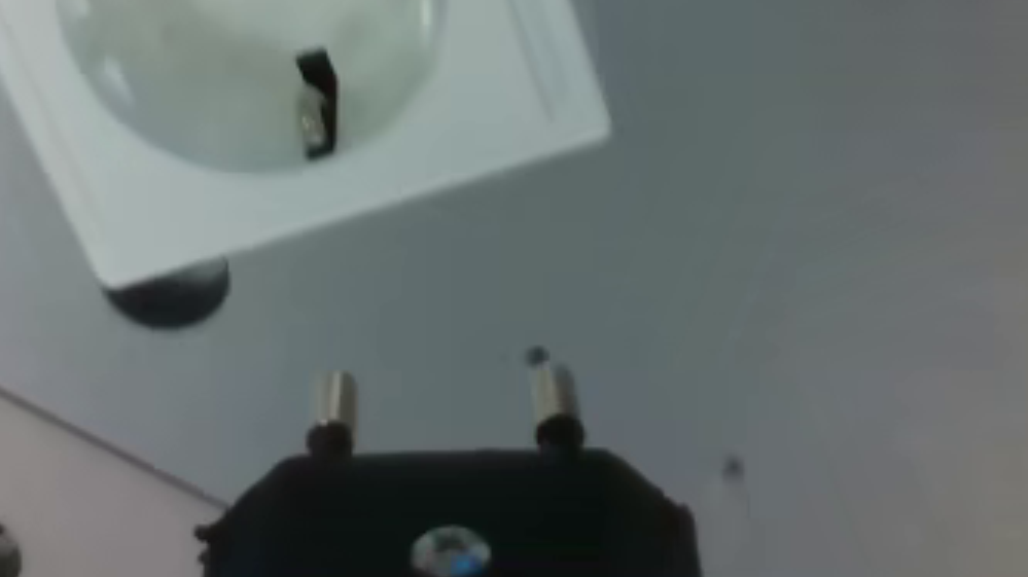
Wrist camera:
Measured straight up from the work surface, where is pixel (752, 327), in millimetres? 0 mm
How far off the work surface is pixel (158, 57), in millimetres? 42 mm
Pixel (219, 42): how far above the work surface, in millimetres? 36 mm
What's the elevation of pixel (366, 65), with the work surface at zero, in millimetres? 40 mm
